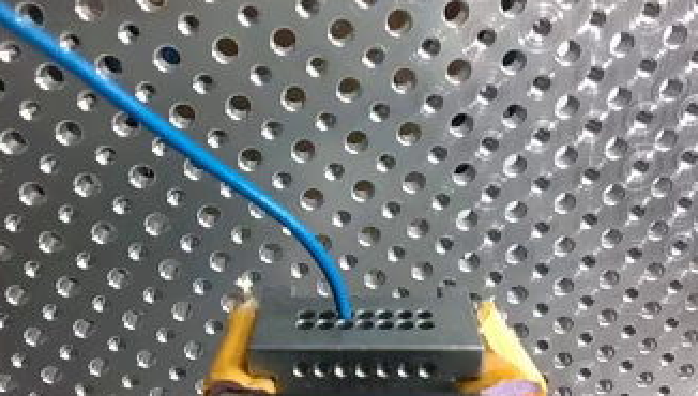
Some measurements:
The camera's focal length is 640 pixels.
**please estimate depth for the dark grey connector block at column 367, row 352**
111 millimeters

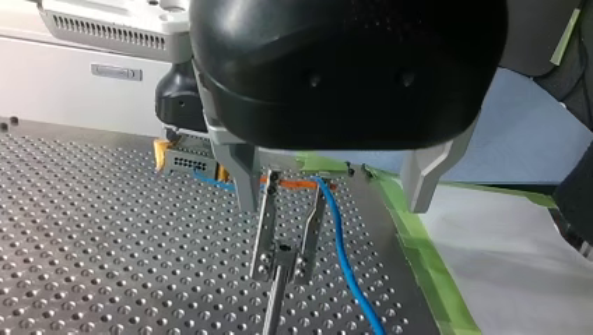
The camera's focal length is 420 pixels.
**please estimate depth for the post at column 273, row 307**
233 millimeters

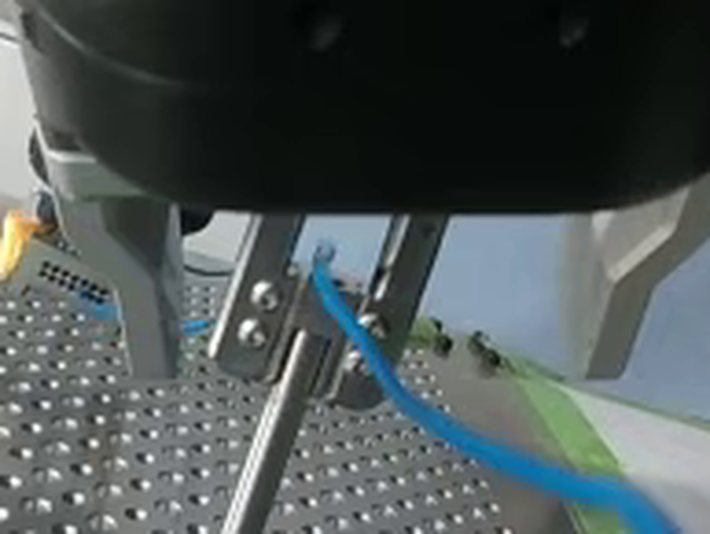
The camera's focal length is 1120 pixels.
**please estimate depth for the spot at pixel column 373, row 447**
463 millimeters

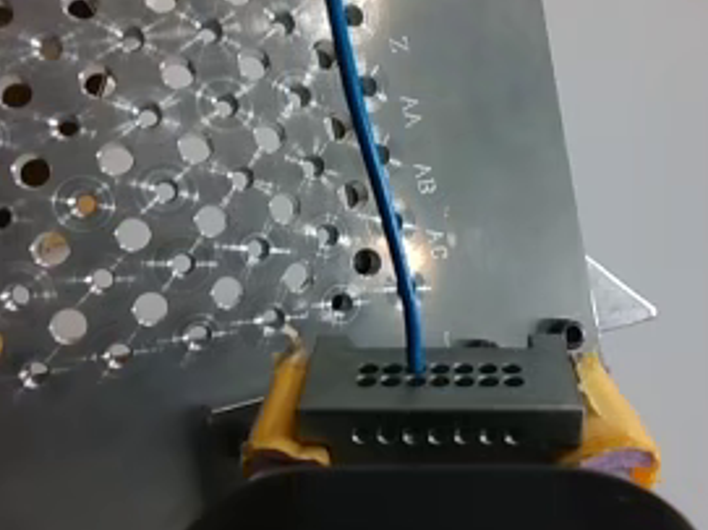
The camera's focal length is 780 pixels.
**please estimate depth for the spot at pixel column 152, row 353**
213 millimeters

